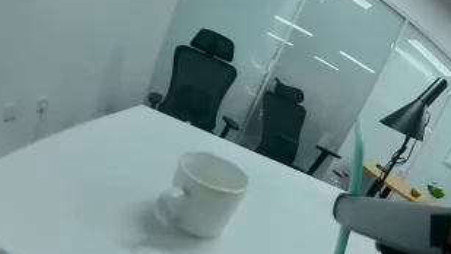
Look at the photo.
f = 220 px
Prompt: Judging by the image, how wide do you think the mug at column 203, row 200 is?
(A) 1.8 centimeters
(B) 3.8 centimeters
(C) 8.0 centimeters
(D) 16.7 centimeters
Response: (C)

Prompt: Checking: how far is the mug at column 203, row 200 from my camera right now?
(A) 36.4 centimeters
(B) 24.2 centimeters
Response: (B)

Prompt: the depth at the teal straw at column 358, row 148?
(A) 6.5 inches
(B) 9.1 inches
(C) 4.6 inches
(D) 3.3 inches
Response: (A)

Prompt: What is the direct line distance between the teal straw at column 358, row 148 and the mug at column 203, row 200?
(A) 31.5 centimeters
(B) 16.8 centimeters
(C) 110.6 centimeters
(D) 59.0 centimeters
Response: (B)

